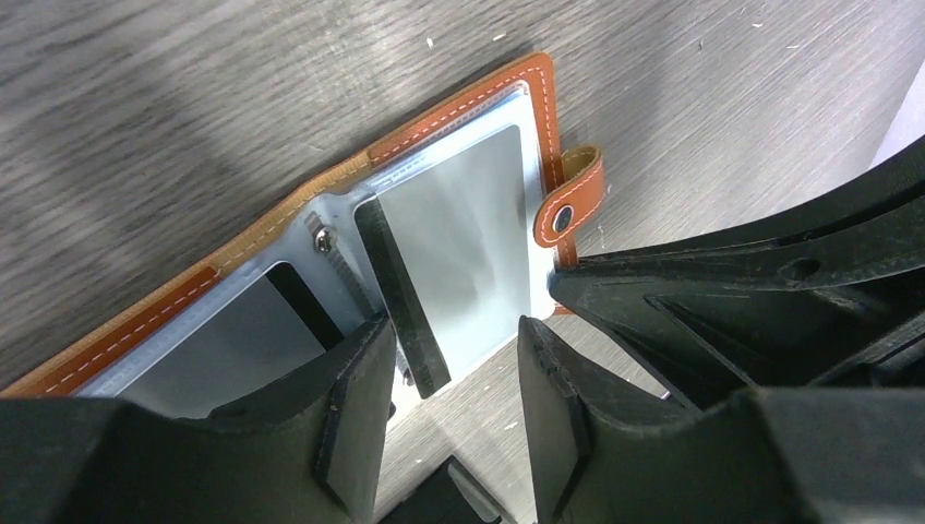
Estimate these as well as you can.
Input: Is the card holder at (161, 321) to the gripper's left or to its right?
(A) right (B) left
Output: B
